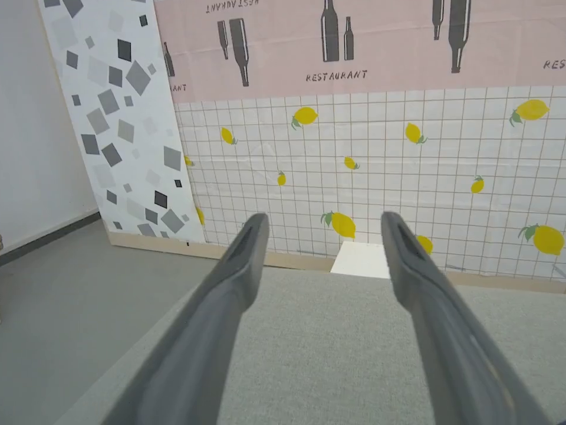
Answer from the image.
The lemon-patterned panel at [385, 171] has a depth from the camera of 0.847 m.
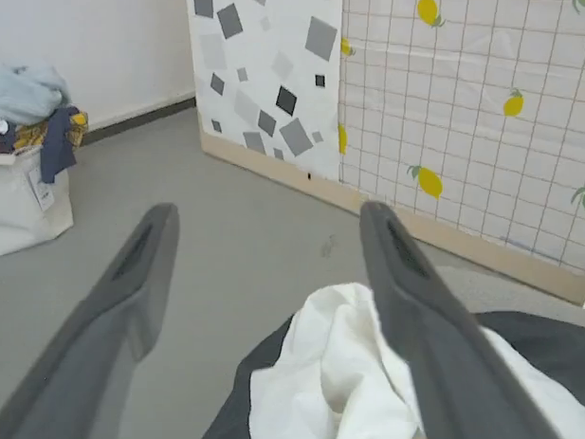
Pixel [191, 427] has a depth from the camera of 0.737 m.
